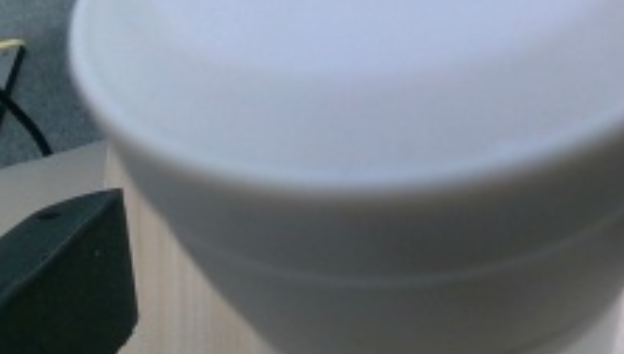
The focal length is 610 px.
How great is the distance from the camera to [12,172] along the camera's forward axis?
0.395m

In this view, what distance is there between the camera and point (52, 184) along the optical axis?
1.241ft

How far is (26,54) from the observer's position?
1697 millimetres

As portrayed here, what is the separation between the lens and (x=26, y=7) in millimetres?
1857

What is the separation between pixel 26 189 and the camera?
0.381 metres
